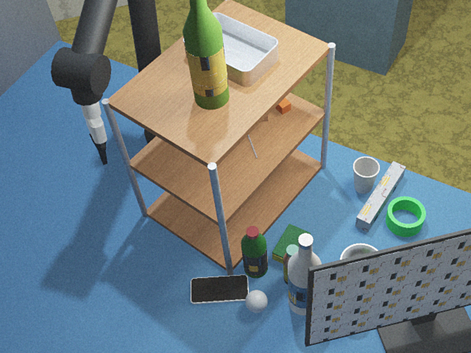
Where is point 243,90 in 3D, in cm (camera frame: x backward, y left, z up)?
(-133.4, -1.8, 18.8)

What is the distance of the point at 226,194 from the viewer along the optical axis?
1445mm

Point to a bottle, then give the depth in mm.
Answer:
(300, 273), 1348 mm

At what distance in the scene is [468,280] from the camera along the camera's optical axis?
1288 millimetres

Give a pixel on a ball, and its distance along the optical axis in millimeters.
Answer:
(256,301), 1479 millimeters

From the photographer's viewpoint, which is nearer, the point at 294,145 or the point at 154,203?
the point at 294,145

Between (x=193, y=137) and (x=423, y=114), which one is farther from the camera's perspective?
(x=423, y=114)

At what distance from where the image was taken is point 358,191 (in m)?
1.702

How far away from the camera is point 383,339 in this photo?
1.444 m

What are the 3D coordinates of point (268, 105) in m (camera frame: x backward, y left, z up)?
(-1.302, -0.070, 0.151)

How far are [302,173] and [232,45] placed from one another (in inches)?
18.89

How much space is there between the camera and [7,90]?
6.736 ft

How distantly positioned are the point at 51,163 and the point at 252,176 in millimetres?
708

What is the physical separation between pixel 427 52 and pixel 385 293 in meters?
2.402

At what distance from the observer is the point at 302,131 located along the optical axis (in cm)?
154.3

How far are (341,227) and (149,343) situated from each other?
583mm

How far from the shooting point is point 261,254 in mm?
1486

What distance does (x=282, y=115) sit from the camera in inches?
62.20

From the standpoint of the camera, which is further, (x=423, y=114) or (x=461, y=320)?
(x=423, y=114)
